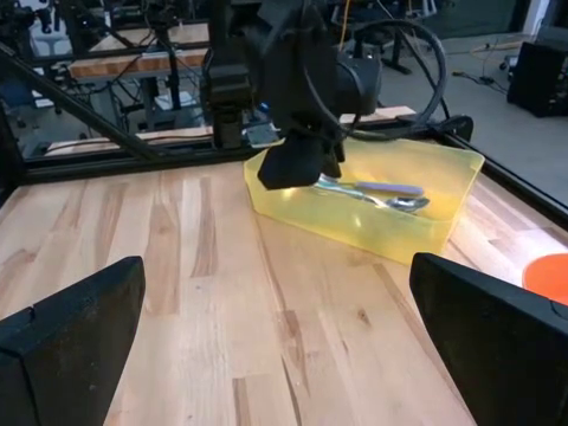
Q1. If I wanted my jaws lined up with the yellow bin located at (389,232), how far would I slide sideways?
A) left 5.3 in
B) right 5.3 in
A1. B) right 5.3 in

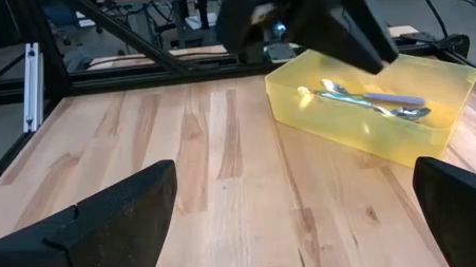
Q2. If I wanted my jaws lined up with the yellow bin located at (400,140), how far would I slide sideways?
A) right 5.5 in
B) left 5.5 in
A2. A) right 5.5 in

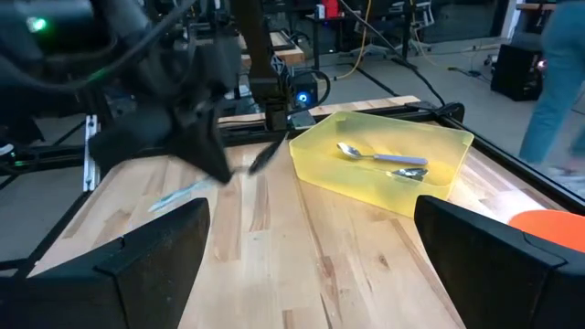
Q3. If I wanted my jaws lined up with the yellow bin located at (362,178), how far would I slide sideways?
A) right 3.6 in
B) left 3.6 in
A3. A) right 3.6 in

